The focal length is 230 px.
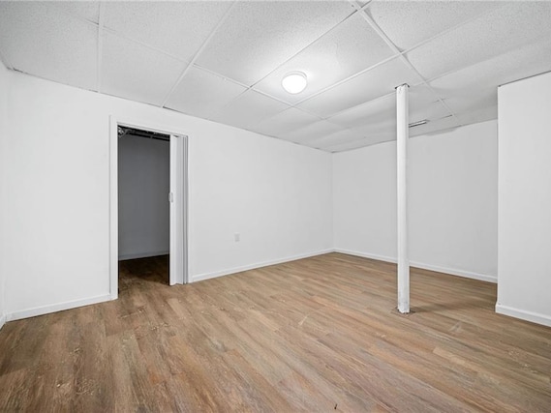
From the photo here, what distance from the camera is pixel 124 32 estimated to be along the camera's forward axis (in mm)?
1707

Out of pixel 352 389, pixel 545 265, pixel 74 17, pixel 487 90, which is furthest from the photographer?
pixel 487 90

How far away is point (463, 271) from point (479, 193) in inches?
46.3

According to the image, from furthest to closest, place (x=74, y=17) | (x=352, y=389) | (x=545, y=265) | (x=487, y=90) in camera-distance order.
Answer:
1. (x=487, y=90)
2. (x=545, y=265)
3. (x=74, y=17)
4. (x=352, y=389)

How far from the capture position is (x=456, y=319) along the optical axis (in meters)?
2.08

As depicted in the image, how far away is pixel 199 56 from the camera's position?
6.44 feet

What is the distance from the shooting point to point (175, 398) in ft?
4.28

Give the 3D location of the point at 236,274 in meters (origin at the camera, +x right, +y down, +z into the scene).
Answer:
(-0.58, 1.04, 3.62)

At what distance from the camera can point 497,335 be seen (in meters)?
1.81

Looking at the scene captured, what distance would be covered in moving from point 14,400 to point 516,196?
3917 millimetres

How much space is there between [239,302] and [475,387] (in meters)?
2.02

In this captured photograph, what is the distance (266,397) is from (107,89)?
10.2 ft

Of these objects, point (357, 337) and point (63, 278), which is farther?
point (63, 278)

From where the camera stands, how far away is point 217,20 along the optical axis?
5.21 ft

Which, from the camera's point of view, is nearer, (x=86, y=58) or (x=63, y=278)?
(x=86, y=58)

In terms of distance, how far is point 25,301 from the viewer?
2.27m

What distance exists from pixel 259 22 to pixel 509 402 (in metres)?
2.70

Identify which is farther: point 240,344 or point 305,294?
point 305,294

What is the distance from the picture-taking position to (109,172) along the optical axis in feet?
8.76

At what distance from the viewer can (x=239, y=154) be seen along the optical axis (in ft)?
12.4

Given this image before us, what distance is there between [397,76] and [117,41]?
2348 millimetres

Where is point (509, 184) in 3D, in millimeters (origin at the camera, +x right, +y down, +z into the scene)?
(2259, -213, 2135)

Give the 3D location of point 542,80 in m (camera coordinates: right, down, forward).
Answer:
(2.42, -1.14, 1.99)
